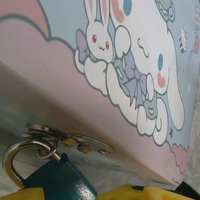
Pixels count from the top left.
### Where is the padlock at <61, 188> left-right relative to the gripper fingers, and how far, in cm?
1.1 centimeters left

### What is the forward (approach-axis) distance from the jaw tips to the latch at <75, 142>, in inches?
~0.4 inches

